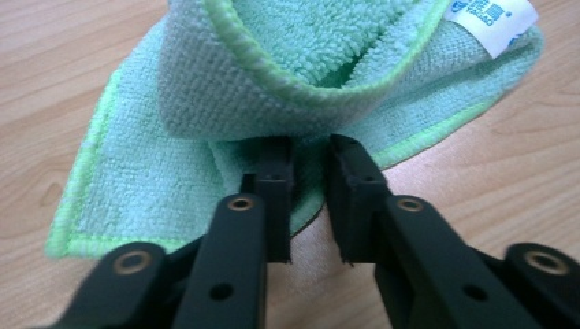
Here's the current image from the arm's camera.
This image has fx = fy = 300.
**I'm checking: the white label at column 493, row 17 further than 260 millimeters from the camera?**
No

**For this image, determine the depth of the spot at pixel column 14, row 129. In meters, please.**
0.121 meters

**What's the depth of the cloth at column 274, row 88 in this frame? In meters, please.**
0.065 meters

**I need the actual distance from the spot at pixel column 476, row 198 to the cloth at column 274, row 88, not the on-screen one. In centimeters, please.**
9.2 centimeters

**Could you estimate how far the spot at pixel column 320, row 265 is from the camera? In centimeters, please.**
10.2 centimeters

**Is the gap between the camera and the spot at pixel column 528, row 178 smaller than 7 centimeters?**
No

